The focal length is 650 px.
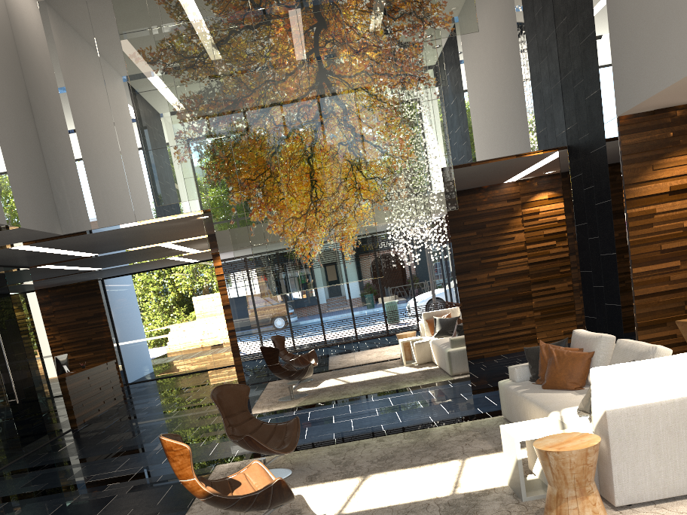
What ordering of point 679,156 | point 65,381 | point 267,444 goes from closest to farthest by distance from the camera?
point 267,444 → point 679,156 → point 65,381

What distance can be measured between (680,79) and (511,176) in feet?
15.8

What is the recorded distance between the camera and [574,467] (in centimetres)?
361

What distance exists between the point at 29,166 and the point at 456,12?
191 inches

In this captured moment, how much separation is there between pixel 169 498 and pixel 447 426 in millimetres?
2915

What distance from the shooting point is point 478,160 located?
8206 mm

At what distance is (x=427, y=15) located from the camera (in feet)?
24.0

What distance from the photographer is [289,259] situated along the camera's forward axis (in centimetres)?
720

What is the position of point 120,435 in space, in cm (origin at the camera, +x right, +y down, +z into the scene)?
(-337, 264, 950)

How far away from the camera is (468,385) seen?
8098 mm

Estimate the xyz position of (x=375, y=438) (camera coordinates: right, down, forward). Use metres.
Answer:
(0.34, 1.89, 6.65)

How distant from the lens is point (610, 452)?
3.80m

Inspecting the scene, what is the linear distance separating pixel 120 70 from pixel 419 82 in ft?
11.4

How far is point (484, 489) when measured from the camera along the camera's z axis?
180 inches

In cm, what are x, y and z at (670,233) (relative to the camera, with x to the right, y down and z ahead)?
(333, -23, 683)

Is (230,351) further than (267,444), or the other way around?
(230,351)

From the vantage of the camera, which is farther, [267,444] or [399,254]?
[399,254]

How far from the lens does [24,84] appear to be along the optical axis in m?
8.11

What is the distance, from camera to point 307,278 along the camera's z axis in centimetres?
720

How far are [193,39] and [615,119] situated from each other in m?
4.32

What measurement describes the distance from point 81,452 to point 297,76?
567 centimetres

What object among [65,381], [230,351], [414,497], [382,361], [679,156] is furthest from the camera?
[230,351]

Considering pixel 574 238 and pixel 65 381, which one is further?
pixel 65 381
